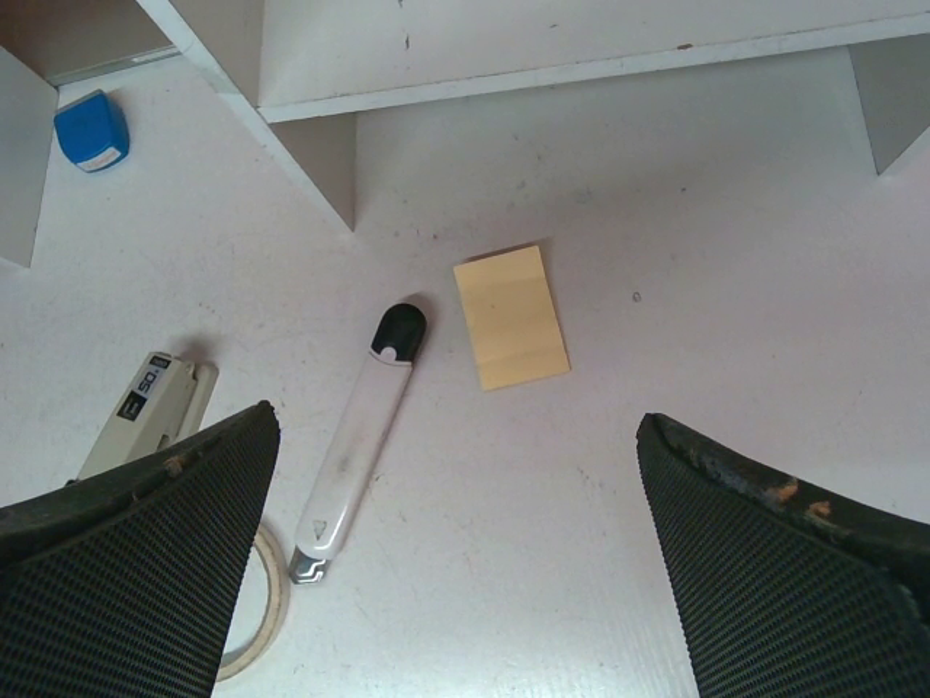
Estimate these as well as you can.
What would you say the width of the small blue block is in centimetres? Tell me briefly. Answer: Probably around 4.9 cm.
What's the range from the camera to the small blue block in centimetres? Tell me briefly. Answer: Maybe 40.5 cm.
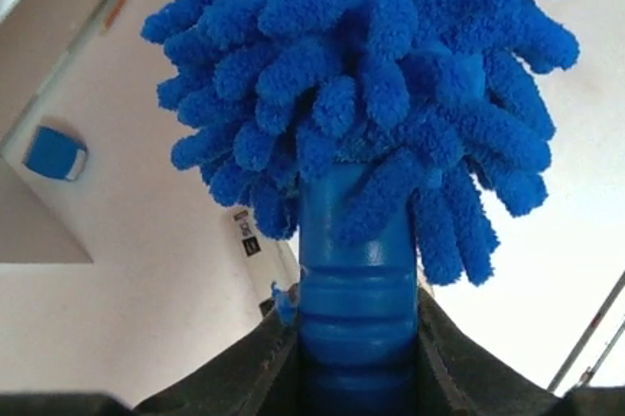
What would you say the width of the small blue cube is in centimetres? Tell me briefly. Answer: Probably around 5.3 cm.
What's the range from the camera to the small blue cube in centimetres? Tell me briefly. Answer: Maybe 52.0 cm.
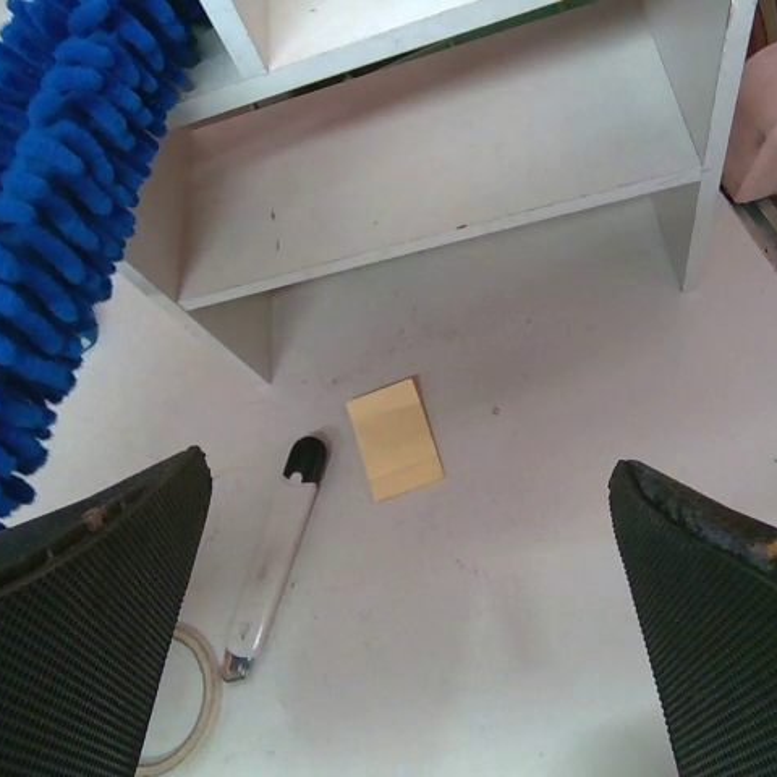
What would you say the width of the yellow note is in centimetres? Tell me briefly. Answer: Probably around 5.2 cm.
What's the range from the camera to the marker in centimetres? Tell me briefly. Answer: Maybe 43.2 cm.
